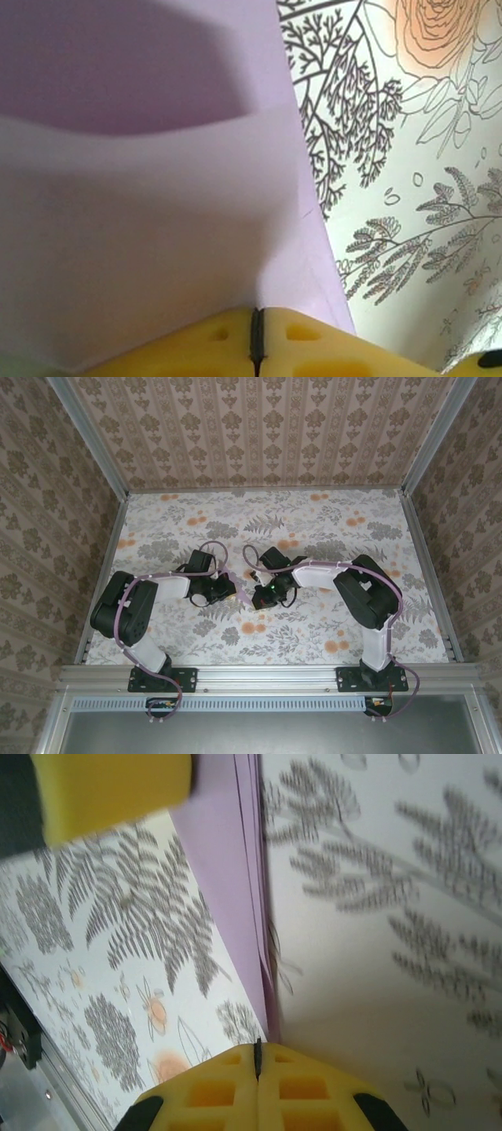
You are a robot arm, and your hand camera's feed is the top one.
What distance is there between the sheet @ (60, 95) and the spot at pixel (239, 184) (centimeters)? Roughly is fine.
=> 4 cm
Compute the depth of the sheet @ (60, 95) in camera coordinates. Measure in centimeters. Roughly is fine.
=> 6 cm
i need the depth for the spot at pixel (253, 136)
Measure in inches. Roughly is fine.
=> 3 in
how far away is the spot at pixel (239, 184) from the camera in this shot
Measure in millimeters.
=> 86 mm
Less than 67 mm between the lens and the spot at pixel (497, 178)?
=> Nope
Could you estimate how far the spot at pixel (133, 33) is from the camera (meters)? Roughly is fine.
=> 0.06 m
